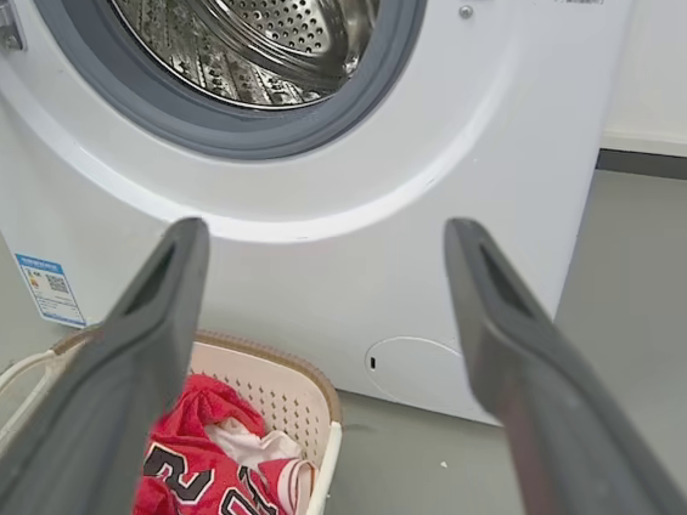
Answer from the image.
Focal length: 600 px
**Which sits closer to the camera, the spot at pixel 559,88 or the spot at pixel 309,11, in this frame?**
the spot at pixel 559,88

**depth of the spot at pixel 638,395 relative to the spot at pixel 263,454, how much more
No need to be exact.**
4 inches behind.

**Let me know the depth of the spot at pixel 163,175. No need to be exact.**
I'd say 23 inches.

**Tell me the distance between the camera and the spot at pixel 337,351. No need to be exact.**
Approximately 25 inches.

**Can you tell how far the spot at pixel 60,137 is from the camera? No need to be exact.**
Roughly 22 inches from the viewpoint.

